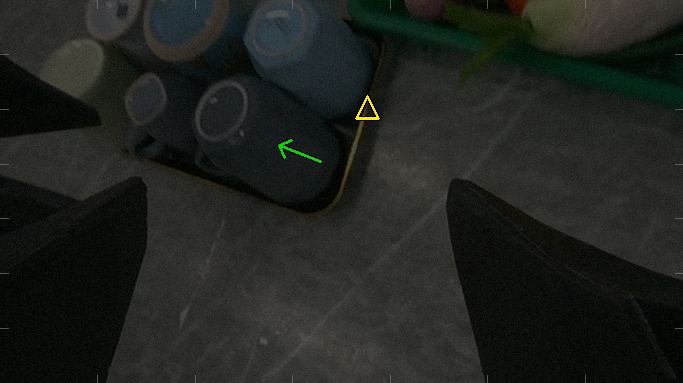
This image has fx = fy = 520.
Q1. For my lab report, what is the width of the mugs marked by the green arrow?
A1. 7.4 centimetres

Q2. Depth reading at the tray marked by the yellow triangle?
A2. 44.2 centimetres

